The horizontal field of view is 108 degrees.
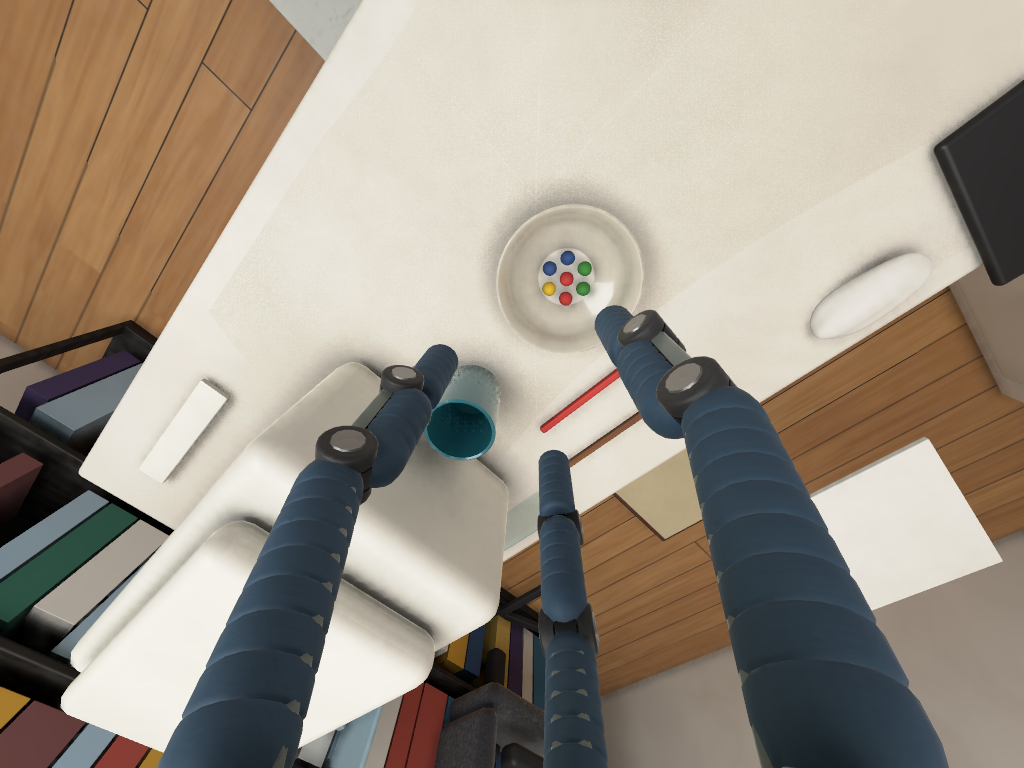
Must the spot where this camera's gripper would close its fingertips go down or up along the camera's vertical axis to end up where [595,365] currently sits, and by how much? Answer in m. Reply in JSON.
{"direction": "up", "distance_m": 0.029}

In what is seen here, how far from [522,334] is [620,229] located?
14.2 cm

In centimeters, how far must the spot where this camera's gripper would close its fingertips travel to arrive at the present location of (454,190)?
31.9

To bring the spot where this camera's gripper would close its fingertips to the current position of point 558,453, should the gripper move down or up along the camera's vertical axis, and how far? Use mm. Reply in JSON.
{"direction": "down", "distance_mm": 29}

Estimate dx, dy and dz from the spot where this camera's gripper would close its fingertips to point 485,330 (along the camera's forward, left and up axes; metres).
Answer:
(0.296, 0.043, 0.072)

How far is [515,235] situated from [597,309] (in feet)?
0.422

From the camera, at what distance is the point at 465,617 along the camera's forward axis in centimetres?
37.9

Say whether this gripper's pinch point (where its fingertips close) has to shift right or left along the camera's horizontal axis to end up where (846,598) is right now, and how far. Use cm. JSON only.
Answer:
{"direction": "right", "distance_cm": 2.8}

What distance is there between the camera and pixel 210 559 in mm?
292

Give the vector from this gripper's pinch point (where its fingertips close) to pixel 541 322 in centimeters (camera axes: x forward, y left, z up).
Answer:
(26.9, -2.4, 7.7)

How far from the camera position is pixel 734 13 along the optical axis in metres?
0.322

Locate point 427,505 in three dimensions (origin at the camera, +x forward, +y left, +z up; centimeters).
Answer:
(40.2, 9.1, -13.1)

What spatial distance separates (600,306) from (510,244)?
0.418ft

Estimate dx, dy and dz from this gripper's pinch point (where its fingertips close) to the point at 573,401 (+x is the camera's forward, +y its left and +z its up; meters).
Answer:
(0.329, -0.071, -0.017)

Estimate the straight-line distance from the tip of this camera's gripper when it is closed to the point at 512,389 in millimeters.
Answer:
330

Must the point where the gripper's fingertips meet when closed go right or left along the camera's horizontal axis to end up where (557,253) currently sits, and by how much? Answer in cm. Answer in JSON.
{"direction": "right", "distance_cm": 4.0}

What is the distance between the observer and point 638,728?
6.304 feet

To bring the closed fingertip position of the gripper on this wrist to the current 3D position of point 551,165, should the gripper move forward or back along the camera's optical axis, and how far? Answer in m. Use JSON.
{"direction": "forward", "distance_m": 0.214}

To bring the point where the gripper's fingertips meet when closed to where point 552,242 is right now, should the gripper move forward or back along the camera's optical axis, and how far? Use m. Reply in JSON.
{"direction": "forward", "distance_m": 0.236}

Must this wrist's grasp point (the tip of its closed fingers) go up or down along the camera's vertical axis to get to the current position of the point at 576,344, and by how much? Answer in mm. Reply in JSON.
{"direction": "up", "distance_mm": 50}
